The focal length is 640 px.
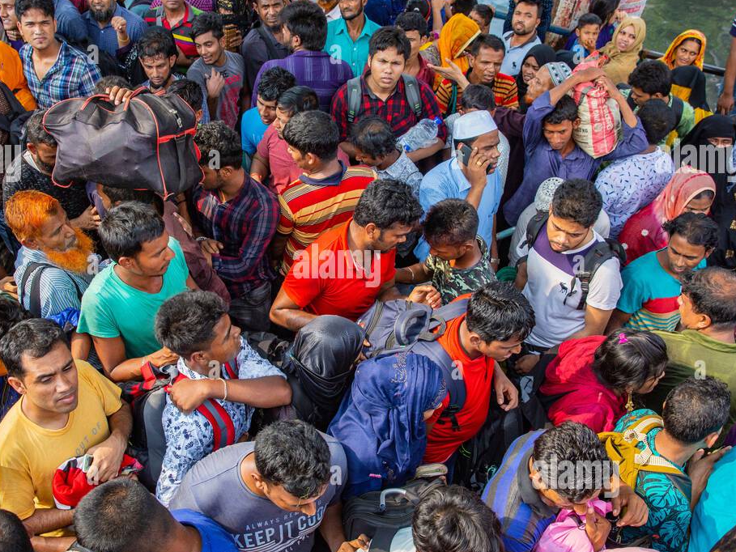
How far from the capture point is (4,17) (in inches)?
204

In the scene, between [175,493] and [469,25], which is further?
[469,25]

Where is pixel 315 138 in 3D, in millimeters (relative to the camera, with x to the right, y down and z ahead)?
(-300, -769, 3651)

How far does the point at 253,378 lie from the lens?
2749 mm

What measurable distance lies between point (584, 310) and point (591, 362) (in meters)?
0.60

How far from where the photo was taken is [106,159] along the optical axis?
3.22 m

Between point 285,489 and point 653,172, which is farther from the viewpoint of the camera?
point 653,172

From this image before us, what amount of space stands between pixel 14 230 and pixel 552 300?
291cm

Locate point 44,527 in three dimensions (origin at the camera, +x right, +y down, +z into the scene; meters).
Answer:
(-1.30, 1.01, 2.49)

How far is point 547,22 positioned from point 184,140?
5986mm

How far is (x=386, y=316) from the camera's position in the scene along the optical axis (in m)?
3.33

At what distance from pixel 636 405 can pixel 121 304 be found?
8.83 ft

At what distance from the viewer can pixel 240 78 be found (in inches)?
212

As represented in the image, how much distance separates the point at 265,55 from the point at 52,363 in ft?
13.9

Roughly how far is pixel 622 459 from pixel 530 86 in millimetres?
3512

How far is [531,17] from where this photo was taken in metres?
6.51

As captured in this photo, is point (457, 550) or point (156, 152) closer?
point (457, 550)

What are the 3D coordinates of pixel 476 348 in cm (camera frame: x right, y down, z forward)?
(49, 33, 292)

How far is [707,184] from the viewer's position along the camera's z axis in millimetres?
4234

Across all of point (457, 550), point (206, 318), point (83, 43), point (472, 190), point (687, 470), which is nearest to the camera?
point (457, 550)

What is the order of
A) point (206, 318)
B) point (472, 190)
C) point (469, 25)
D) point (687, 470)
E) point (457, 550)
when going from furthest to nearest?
point (469, 25) > point (472, 190) > point (687, 470) > point (206, 318) > point (457, 550)

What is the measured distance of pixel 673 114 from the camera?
16.4 ft

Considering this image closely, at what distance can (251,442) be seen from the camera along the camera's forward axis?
235 centimetres
